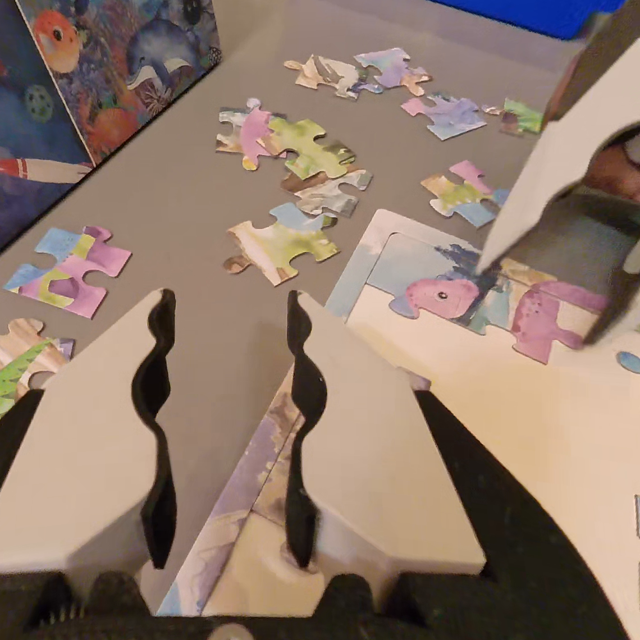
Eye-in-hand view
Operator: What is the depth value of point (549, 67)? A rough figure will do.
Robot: 17 inches.
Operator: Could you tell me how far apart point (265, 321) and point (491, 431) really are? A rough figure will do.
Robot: About 4 inches.
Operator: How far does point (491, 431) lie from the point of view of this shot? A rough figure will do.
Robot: 8 inches or so.
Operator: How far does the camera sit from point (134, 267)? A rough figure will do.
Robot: Its depth is about 9 inches.
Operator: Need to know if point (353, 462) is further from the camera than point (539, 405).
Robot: No.
